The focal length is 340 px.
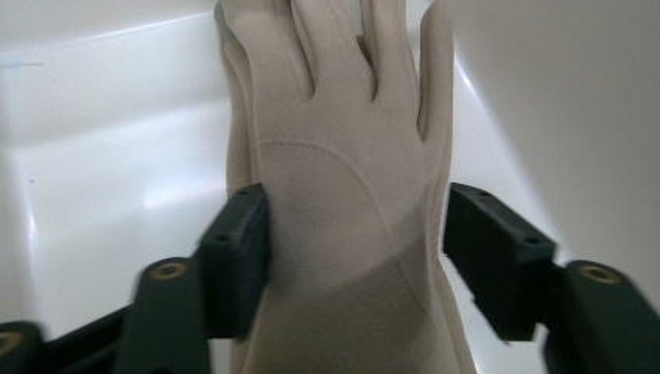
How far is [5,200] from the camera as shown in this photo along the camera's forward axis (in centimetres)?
13.6

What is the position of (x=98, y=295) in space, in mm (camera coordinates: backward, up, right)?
(-132, -42, -91)

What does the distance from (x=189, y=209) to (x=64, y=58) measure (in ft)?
0.311

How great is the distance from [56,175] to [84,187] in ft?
0.043

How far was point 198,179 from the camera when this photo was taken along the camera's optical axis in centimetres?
14.7

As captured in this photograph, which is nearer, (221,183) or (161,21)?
(221,183)

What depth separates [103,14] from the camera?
157 mm

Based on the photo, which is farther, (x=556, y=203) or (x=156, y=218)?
(x=556, y=203)

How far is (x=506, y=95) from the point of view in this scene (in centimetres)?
17.2

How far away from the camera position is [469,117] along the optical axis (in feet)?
0.562

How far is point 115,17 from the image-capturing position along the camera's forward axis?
0.520 feet

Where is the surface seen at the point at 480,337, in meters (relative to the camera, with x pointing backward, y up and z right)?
(-0.128, -0.057, 0.057)

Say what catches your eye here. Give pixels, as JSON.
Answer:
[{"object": "beige glove", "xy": [343, 179]}]

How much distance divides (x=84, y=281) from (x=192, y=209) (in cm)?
4.9

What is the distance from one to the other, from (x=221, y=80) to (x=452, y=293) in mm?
139

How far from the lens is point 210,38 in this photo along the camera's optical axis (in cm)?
16.6

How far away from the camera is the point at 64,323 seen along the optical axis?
5.03 inches
